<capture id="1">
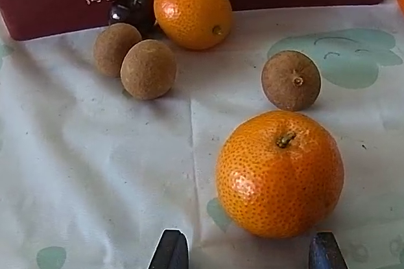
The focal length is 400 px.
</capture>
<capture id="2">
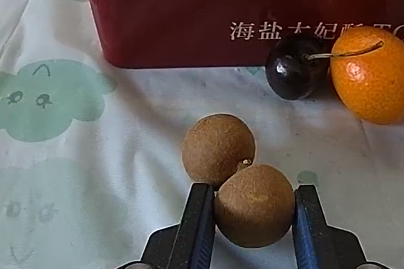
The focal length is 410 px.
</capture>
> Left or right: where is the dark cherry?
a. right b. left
a.
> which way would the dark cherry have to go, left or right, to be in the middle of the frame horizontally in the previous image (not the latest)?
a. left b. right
b.
